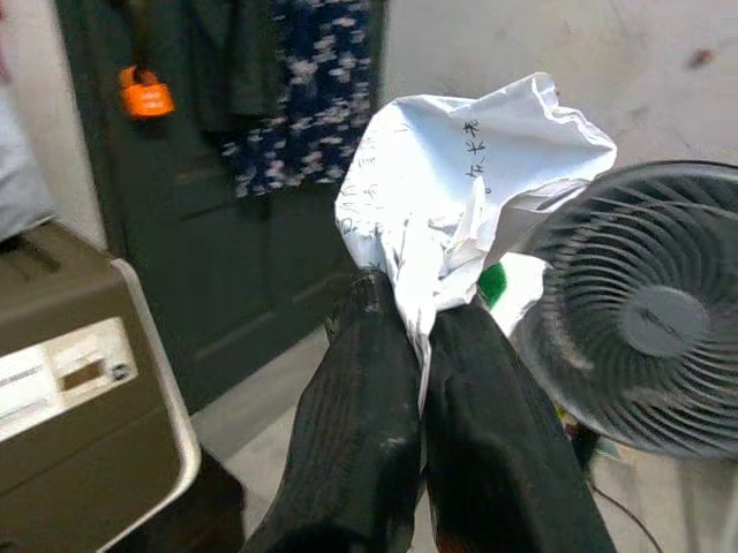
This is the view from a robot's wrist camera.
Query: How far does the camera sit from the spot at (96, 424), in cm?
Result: 33.8 centimetres
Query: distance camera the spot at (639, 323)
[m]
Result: 0.403 metres
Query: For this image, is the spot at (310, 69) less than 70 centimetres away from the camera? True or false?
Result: False
